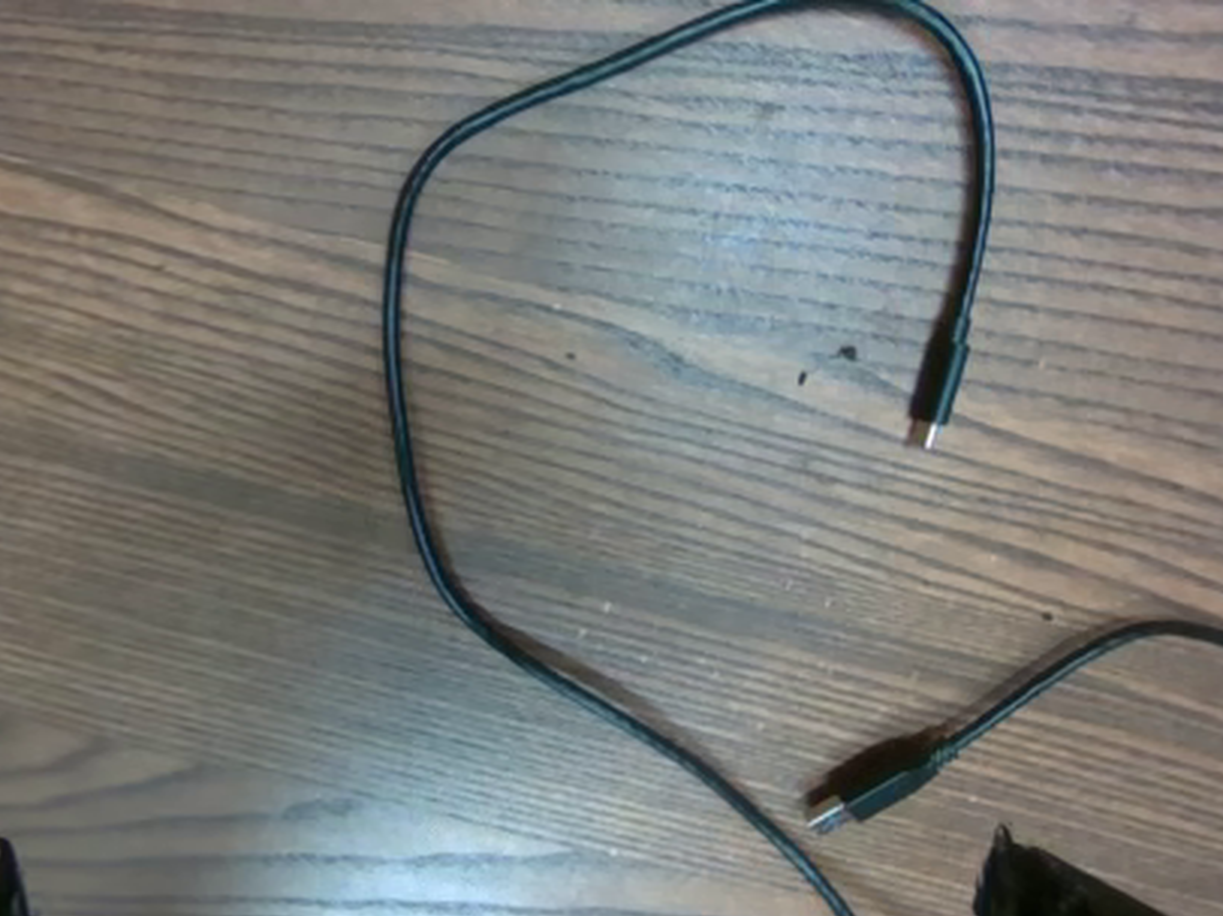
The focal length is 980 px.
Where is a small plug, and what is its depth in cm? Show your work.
Pixel: (887, 772)
Edges: (811, 813), (943, 747)
Size in the image = sqrt((943 - 811)^2 + (813 - 747)^2) = 148 px
Physical size: about 4.4 cm
Depth = focal length * physical size / size in the image = 980 * 4.4 / 148 = 29.1 cm
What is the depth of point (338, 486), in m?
0.28
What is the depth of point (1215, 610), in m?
0.29
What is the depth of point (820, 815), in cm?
30.1
